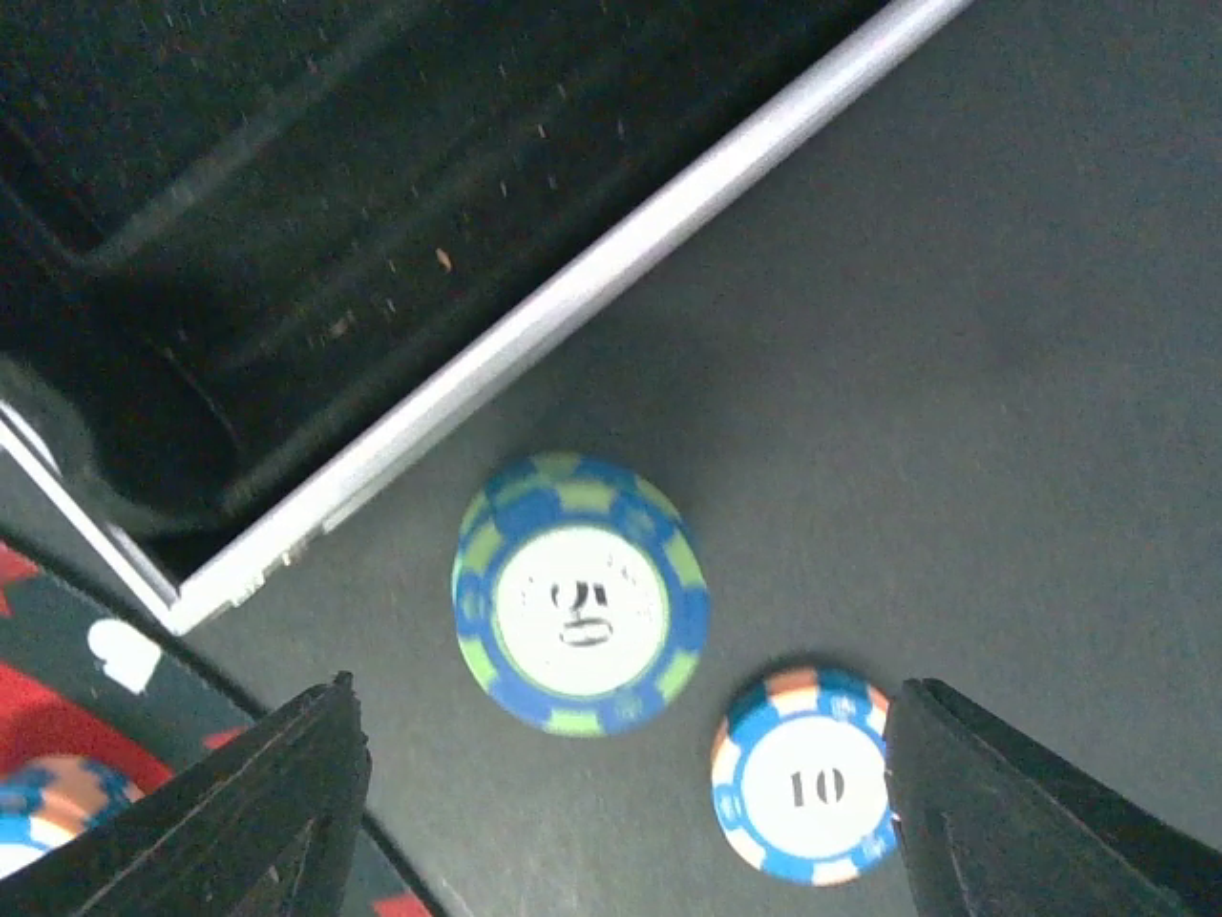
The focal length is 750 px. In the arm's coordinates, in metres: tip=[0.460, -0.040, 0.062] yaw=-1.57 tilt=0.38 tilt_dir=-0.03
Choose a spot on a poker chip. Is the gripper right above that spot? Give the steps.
Poker chip: at (579, 591)
Where the gripper would land: (622, 668)
Gap right in the picture ≈ -0.006 m
Gap up in the picture ≈ 0.012 m
Picture right, in the arm's axes = (cos(yaw), sin(yaw)) = (cos(-1.57), sin(-1.57)) = (0.001, -1.000)
Picture up, in the arm's axes = (-sin(yaw), cos(yaw)) = (1.000, 0.001)
Move = gap right * picture right + gap up * picture up = -0.006 * (0.001, -1.000) + 0.012 * (1.000, 0.001) = (0.012, 0.006) m
Target = tip + move = (0.460, -0.040) + (0.012, 0.006) = (0.472, -0.034) m
Length of the move = sqrt(0.012^2 + 0.006^2) = 0.013 m
Lined up (within 0.02 m)? 0.013 < 0.02, so yes
